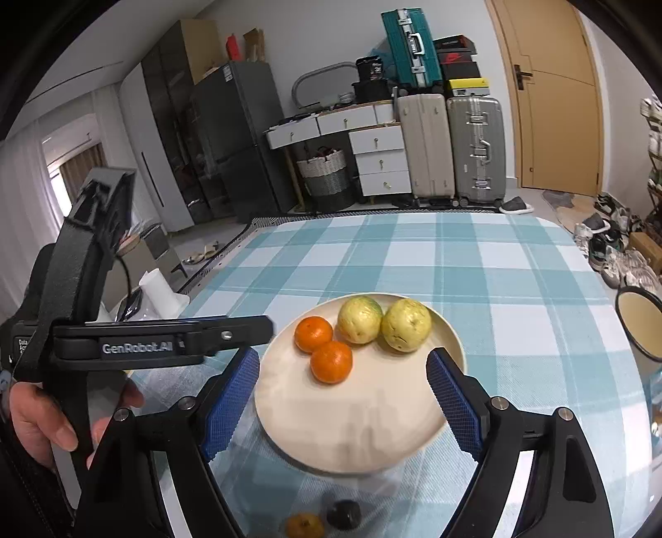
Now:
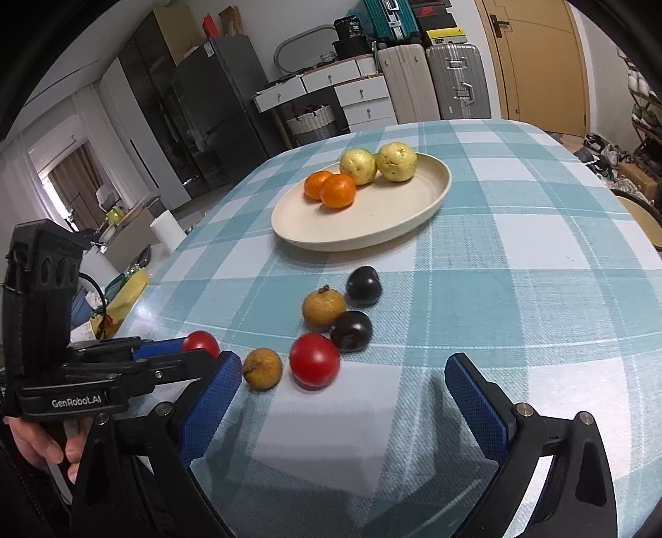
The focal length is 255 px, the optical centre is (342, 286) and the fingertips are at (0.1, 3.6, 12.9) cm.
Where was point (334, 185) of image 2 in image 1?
[328, 361]
